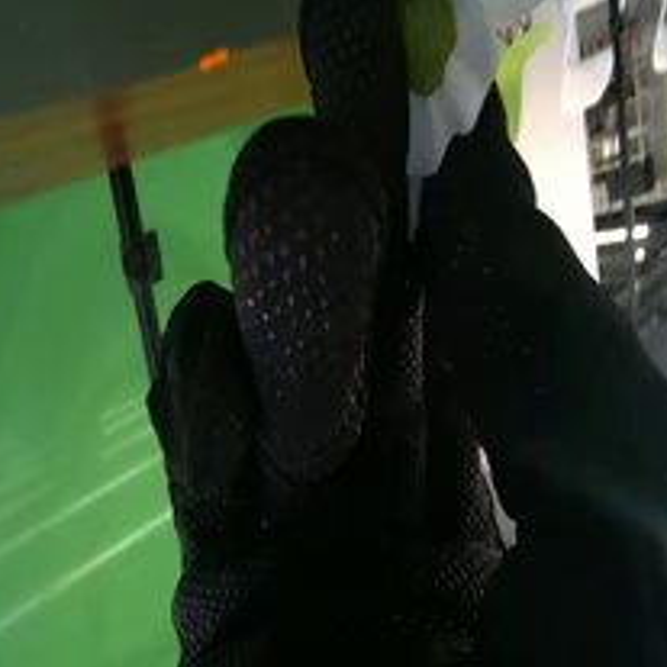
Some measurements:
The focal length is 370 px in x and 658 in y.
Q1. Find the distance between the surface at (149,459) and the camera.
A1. ~113.3 centimetres

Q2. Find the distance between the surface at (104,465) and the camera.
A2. ~108.9 centimetres

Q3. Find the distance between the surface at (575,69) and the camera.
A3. ~240.8 centimetres

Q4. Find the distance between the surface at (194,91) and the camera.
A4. ~29.2 centimetres

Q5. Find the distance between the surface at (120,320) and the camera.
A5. ~109.0 centimetres

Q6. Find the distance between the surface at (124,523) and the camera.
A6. ~111.3 centimetres

